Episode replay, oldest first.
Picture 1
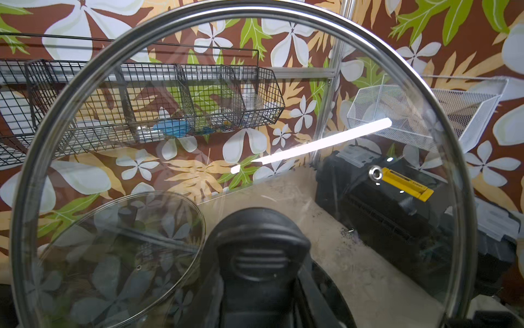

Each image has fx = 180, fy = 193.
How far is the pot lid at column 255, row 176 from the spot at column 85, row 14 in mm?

622 mm.

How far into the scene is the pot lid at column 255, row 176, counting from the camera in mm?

779 mm.

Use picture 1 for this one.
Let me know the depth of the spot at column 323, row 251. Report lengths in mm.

503 mm.

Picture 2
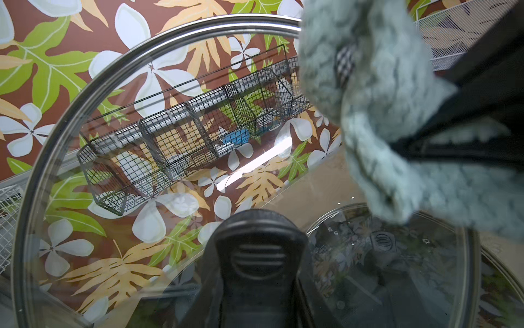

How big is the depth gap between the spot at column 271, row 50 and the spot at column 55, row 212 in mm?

148 mm.

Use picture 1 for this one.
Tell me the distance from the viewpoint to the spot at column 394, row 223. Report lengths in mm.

459 mm.

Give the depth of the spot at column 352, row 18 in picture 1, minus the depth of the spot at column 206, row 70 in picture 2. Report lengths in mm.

156 mm.

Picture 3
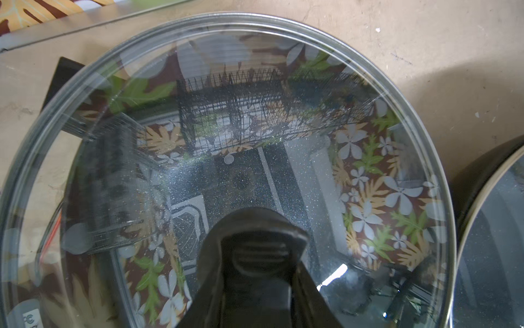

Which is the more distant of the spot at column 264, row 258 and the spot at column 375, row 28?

The spot at column 375, row 28.

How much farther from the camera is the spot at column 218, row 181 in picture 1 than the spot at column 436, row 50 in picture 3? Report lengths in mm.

442 mm.

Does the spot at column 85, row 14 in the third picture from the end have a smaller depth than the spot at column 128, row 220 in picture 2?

Yep.

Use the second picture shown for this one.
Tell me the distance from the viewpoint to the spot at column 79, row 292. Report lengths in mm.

491 mm.

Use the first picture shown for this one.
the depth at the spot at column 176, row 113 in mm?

504 mm.

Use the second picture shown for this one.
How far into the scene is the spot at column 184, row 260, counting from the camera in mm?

611 mm.

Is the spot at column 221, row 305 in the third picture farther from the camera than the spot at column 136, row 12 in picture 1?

Nope.

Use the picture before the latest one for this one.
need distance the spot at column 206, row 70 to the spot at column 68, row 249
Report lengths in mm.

547 mm.

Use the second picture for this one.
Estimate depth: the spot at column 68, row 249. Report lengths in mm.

455 mm.

